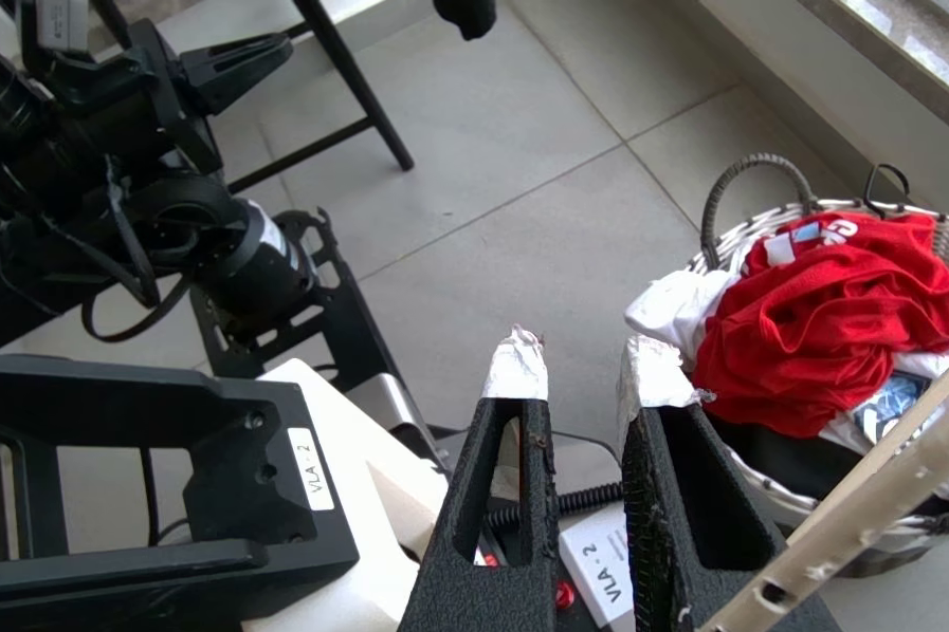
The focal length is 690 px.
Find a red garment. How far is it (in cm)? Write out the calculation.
Location: (867, 299)
Edges: (773, 240), (870, 395)
Apparent span = √((870 - 773)² + (395 - 240)²) = 183 px
Actual span ≈ 15.7 cm
Depth = focal length × actual span / apparent span = 690 × 15.7 / 183 = 59.2 cm
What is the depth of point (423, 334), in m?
1.177
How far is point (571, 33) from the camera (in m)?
1.412
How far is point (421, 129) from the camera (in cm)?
139.4
